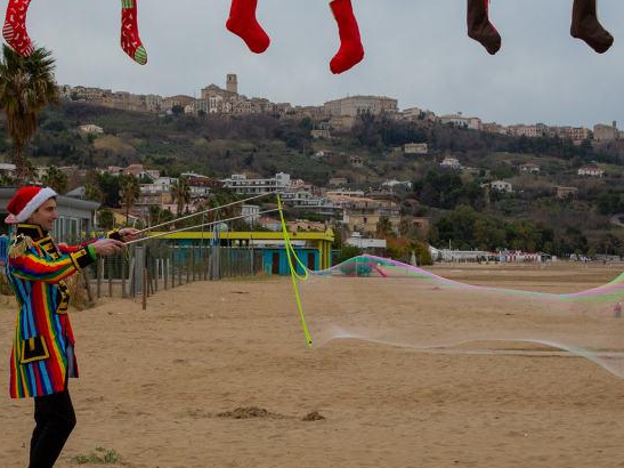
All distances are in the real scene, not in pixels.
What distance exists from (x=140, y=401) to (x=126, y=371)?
256 centimetres

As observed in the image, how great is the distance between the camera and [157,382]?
1287 cm

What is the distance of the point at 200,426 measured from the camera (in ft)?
32.4

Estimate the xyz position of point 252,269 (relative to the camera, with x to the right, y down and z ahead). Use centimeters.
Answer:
(-369, 224, 6141)

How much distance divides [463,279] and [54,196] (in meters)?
51.1

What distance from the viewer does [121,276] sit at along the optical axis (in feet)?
121

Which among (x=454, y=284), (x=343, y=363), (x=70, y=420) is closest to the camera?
(x=70, y=420)

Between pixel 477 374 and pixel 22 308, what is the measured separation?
8.67m

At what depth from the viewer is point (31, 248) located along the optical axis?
6244 mm

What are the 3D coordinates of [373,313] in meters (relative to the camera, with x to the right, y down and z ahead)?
(0.70, 0.91, 11.28)

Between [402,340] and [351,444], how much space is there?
6.76 ft

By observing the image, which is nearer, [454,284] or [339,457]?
[339,457]

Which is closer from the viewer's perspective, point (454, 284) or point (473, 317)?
point (454, 284)

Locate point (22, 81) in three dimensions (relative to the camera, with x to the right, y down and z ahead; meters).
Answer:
(-10.51, -5.52, 35.82)

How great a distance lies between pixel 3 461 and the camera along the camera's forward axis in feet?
26.9

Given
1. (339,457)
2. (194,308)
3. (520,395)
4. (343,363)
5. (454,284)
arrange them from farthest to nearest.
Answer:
(194,308) → (343,363) → (520,395) → (454,284) → (339,457)

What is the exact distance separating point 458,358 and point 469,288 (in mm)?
5983

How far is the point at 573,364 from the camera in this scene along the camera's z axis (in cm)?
1498

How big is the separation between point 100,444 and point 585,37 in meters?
6.62

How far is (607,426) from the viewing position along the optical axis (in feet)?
33.0

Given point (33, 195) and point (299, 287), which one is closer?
point (33, 195)

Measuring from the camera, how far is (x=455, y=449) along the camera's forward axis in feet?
28.9

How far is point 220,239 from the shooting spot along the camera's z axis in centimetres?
7231
